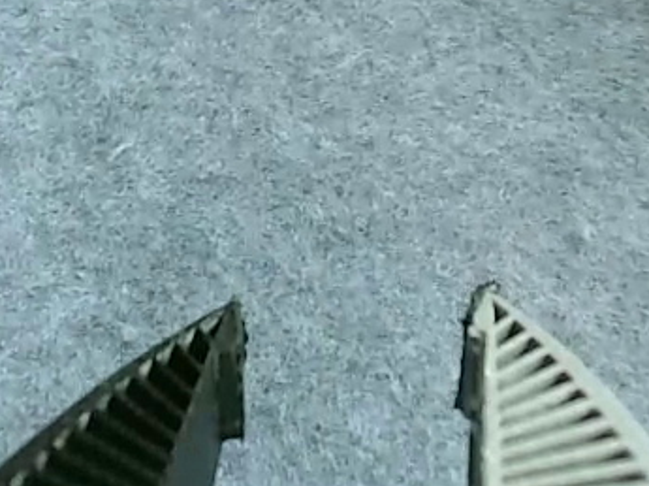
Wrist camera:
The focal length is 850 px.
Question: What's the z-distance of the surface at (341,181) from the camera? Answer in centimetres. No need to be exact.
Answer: 24 centimetres

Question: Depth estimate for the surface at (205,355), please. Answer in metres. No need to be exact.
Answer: 0.13 metres

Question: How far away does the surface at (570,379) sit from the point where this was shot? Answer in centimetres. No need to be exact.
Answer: 11 centimetres

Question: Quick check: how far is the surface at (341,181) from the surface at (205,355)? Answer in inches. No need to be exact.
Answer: 5 inches

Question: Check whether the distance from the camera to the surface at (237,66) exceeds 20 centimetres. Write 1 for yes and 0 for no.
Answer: 1

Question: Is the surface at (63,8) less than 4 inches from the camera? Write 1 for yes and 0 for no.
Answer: 0

